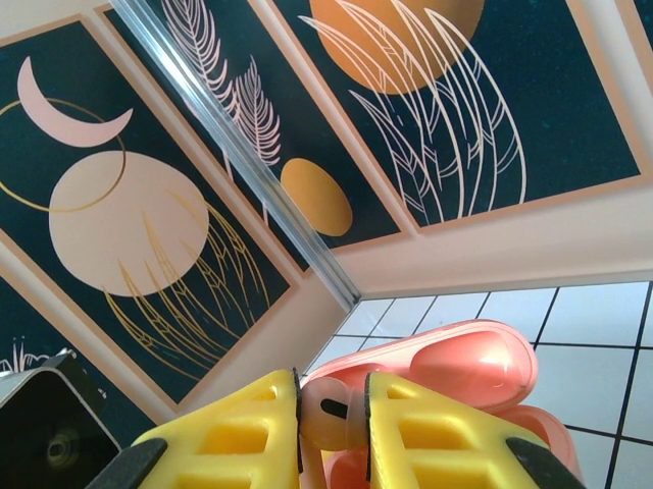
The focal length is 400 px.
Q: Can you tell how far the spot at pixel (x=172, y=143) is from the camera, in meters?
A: roughly 0.750 m
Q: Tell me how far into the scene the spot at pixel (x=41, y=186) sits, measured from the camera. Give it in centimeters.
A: roughly 62.0 cm
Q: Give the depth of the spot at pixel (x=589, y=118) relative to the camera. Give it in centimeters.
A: roughly 41.8 cm
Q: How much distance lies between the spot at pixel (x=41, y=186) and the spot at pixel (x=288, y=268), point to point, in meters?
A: roughly 0.452 m
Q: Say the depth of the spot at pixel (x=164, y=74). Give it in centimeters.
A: roughly 75.4 cm
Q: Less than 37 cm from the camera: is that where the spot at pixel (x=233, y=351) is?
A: no
